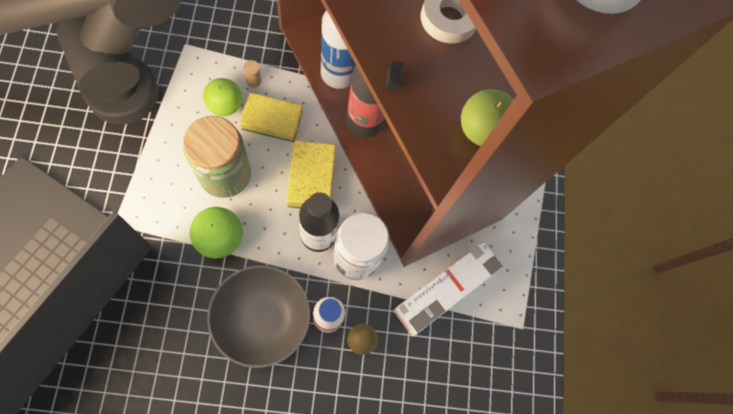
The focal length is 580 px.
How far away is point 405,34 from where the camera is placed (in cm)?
67.6

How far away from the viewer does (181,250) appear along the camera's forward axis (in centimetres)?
85.1

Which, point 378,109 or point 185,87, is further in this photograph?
point 185,87

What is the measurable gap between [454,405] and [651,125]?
4.946 feet

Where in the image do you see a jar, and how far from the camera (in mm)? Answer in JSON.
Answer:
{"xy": [360, 246], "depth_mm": 740}

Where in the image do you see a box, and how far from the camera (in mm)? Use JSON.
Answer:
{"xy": [448, 288], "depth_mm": 830}

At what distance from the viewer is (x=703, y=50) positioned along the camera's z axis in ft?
6.748

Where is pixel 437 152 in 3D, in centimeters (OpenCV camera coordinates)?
(7.8, -5.9, 63.5)

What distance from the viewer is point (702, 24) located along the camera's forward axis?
15.50 inches

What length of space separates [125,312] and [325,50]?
47.5 cm

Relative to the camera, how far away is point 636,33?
387 mm

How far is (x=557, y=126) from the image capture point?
46.6 centimetres

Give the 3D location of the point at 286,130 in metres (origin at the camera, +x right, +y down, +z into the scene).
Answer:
(-0.124, -0.119, 0.895)

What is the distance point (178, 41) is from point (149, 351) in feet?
1.632

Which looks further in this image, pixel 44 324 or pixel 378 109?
pixel 378 109

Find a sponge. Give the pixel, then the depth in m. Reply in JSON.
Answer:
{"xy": [271, 117], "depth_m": 0.899}

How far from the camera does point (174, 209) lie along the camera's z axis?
868 millimetres

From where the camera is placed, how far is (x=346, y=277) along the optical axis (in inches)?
33.58

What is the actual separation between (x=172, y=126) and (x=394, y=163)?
0.354 metres

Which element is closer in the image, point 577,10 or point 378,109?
point 577,10
